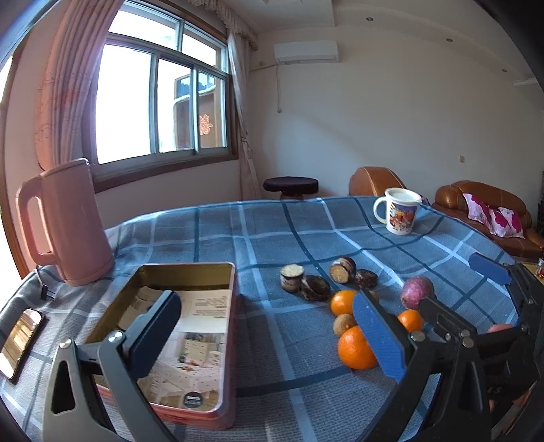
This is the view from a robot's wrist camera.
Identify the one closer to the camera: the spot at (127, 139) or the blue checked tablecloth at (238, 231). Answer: The blue checked tablecloth at (238, 231)
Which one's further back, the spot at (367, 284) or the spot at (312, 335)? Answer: The spot at (367, 284)
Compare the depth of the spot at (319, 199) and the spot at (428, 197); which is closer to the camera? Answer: The spot at (319, 199)
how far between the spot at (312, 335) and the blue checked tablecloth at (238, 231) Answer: 28.4 cm
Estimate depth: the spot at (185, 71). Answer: 138.1 cm
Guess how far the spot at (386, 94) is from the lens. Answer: 177.0 cm
